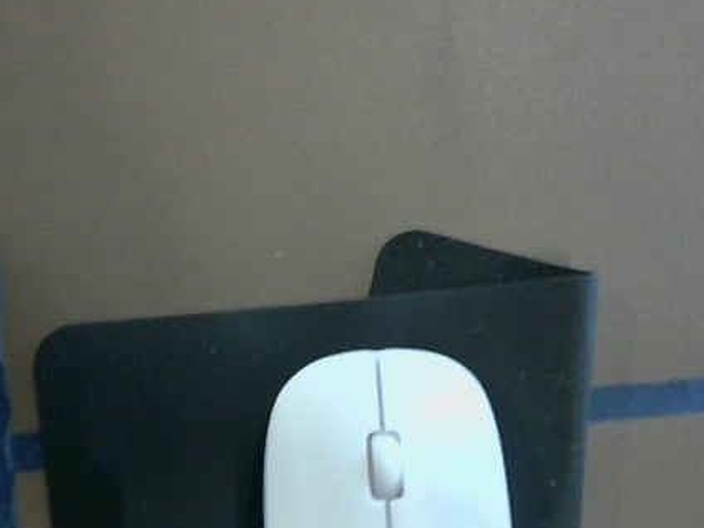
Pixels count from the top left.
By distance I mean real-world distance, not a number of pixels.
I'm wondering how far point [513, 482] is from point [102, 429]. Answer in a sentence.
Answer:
Measured in 3D, the distance from point [102, 429] to point [513, 482] is 10.5 cm.
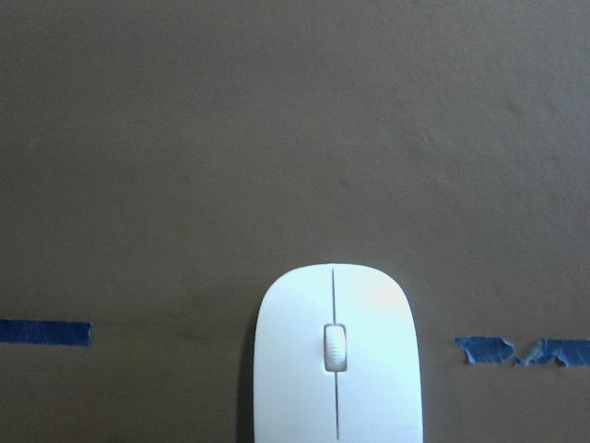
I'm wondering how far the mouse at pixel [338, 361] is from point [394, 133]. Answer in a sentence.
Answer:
Measured in 3D, the distance from point [394, 133] to the mouse at pixel [338, 361] is 8.5 cm.
